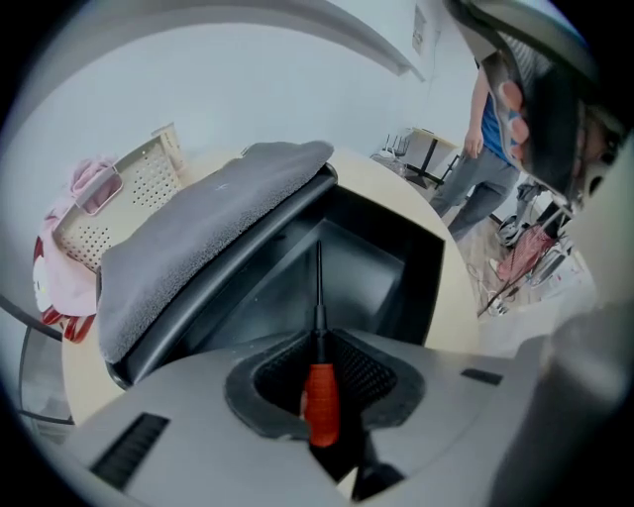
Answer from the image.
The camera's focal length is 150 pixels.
**Question:** Of point (225,276) and point (412,313), which has the smaller depth?
**Answer:** point (225,276)

**Question:** What is the depth value of point (329,292)? Report lengths in centimeters. Just the number.
**Answer:** 14.9

**Question:** So how far away from us is point (210,274) in this picture? Report lengths in centimeters. Just the number.
**Answer:** 7.7

**Question:** Depth comparison between point (429,181) and point (392,151): which is farther?
**Answer:** point (429,181)

**Question:** Report the point-to-point distance between point (392,151) and point (210,274). Report lengths in centimeters. Just the number.
**Answer:** 184.2

**Question:** Give me the depth of point (403,272). Report lengths in centimeters. Just the number.
**Answer:** 16.2

